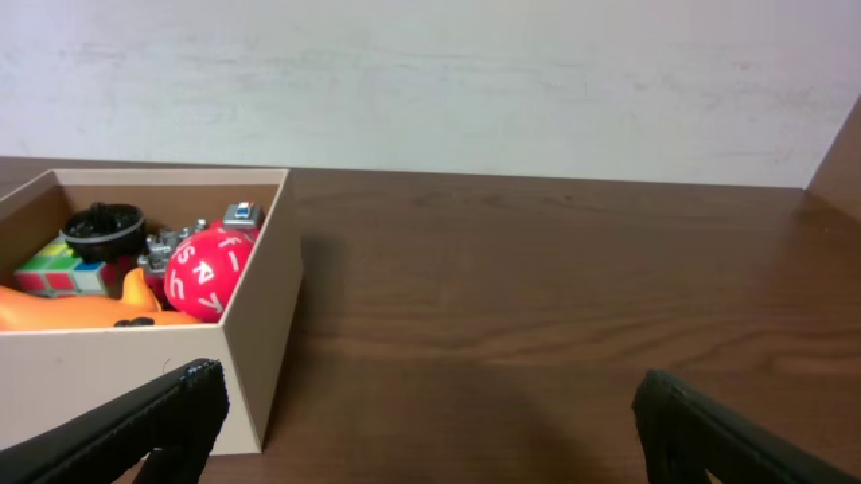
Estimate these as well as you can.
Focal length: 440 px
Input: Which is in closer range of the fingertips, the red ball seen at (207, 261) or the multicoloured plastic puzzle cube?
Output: The red ball.
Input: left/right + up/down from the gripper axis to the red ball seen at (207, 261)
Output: 13.9 cm to the left, then 5.5 cm down.
